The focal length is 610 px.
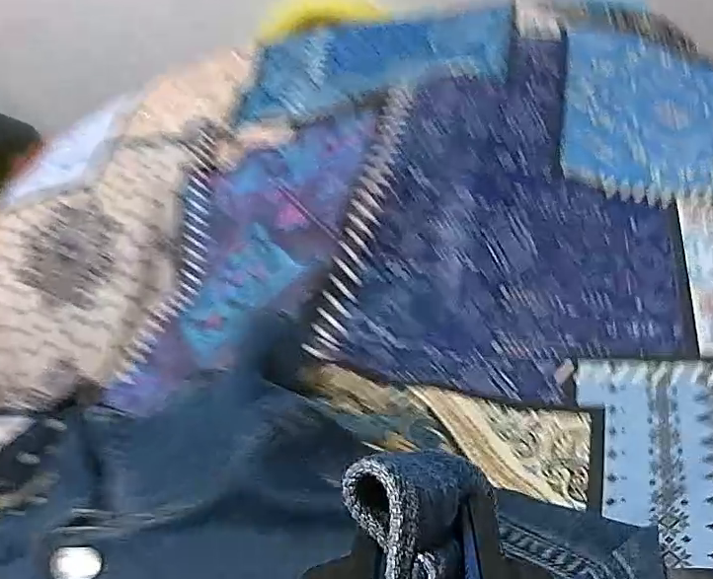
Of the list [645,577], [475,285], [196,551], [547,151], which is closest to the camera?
[645,577]

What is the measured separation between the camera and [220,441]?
0.25 m

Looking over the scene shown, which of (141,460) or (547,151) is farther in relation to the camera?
(547,151)

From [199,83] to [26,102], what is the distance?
115.0cm

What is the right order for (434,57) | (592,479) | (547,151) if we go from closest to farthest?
(592,479) < (547,151) < (434,57)

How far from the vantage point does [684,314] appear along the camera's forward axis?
0.30 m

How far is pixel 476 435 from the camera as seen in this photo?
0.27m

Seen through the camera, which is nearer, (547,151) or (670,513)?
(670,513)

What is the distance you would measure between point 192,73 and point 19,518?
469 millimetres

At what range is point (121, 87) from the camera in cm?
138.3

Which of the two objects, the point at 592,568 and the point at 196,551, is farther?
the point at 196,551

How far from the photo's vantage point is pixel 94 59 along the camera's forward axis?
133.2cm

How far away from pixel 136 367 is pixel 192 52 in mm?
1096

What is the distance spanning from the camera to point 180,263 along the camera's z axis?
489 millimetres

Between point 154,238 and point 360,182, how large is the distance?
20.2cm

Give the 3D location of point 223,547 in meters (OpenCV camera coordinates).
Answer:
(-0.049, 0.091, 0.201)

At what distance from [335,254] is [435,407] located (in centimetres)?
11.8

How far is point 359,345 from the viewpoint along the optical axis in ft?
1.08

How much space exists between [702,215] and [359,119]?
250mm

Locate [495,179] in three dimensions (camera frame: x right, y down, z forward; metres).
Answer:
(0.088, -0.073, 0.384)

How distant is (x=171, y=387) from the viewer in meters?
0.38

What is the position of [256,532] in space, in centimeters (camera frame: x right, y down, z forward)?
(-3.7, 8.5, 20.4)

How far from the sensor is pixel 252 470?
0.745 feet
